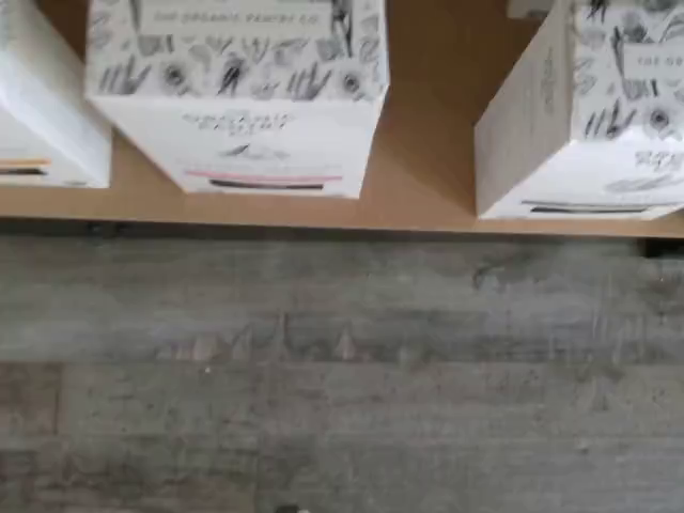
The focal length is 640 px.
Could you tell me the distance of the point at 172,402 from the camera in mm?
488

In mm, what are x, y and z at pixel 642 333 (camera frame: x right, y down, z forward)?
(229, 51, 509)

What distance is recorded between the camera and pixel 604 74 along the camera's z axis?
26.1 centimetres

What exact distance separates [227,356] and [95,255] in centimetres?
12.8

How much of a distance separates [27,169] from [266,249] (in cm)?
17.8

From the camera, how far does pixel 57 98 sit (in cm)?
34.8

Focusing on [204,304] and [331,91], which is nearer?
[331,91]

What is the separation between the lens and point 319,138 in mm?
307

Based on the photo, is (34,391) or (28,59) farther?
(34,391)

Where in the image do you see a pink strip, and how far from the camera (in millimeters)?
[262,177], 378 millimeters

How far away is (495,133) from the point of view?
0.388 metres

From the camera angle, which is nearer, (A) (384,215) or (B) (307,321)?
(A) (384,215)

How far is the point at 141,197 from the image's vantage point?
0.437m

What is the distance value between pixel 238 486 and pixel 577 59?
374 mm

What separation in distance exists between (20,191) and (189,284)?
133 millimetres

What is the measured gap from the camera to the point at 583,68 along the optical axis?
0.261 meters

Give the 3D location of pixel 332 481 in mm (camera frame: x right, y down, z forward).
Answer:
(-14, 160, 485)

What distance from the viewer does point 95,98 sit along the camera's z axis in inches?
10.36
